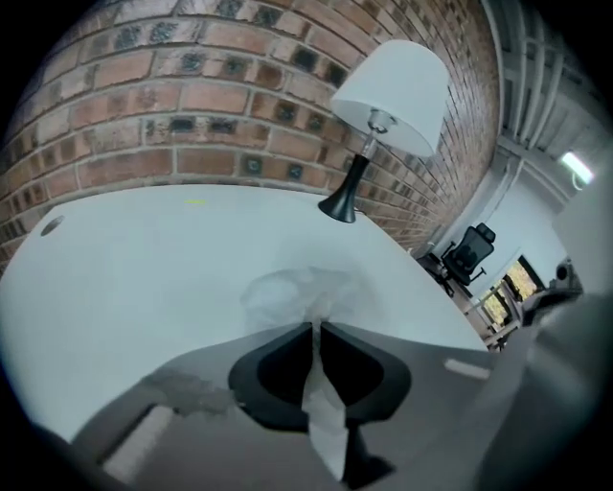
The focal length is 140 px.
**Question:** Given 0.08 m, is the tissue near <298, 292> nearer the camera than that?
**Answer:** nope

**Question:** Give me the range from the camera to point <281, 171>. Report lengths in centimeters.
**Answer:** 30.4 cm

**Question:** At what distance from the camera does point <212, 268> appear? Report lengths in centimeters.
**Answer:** 12.1 cm

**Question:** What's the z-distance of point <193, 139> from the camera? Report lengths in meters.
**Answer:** 0.178 m

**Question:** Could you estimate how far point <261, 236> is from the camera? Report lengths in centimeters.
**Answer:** 18.0 cm

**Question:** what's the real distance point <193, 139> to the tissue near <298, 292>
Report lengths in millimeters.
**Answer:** 314 mm

